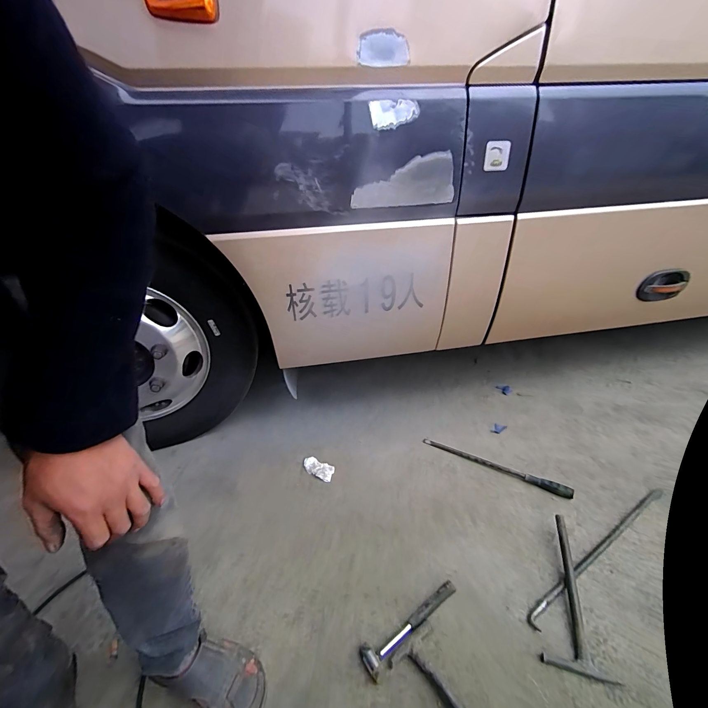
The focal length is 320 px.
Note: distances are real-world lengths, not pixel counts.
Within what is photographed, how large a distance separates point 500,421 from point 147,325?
118.9cm

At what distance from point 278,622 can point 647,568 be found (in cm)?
83.5

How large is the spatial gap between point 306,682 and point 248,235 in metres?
0.933

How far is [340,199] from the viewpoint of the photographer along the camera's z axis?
30.42 inches

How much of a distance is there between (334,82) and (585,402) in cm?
132.8

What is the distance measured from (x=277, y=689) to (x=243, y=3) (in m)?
1.273

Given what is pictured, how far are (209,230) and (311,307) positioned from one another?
304mm

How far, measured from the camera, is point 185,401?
105.7 centimetres

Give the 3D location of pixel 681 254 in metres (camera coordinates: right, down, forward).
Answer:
(1.019, -0.311, 1.009)

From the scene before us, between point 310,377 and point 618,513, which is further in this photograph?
point 310,377

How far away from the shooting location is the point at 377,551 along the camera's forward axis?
815 millimetres

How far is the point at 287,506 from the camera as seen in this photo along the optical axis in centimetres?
92.5

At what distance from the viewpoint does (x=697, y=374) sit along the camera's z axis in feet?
4.564

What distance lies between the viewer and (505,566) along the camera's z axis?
0.763 m

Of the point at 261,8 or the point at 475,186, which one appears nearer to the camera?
the point at 261,8

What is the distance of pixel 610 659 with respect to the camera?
61.0cm

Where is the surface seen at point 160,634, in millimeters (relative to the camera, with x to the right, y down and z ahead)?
(-313, 454, 525)

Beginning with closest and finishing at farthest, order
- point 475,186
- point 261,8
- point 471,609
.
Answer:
point 261,8
point 471,609
point 475,186

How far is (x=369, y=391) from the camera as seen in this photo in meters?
1.352

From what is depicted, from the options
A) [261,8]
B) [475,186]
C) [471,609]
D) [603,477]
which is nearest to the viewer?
[261,8]

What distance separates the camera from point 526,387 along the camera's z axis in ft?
4.432

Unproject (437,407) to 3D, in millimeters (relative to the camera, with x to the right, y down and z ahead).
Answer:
(318, 206, 1243)

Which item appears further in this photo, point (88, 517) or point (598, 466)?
point (598, 466)
